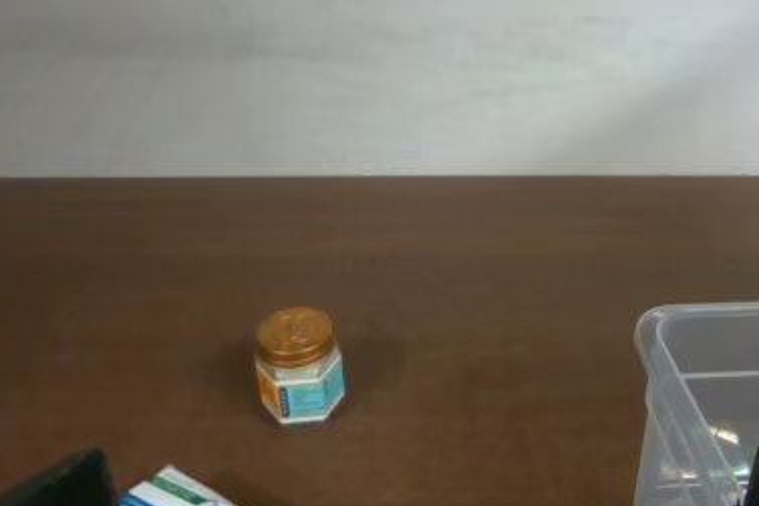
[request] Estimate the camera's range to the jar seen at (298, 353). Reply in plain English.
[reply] The camera sees the jar seen at (298, 353) at a depth of 32.4 cm.
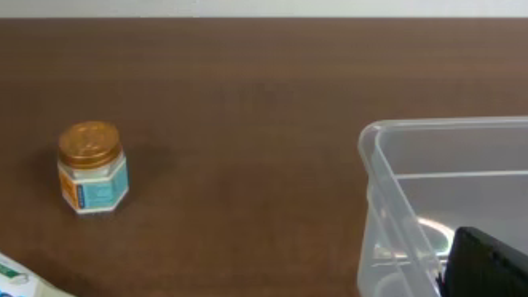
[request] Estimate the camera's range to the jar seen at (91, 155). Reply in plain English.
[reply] The camera sees the jar seen at (91, 155) at a depth of 32.4 cm.
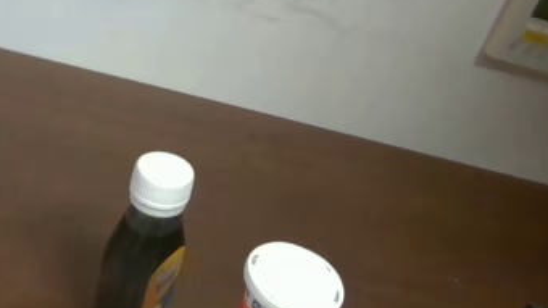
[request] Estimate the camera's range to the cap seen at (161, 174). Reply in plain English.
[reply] The camera sees the cap seen at (161, 174) at a depth of 25.4 cm.
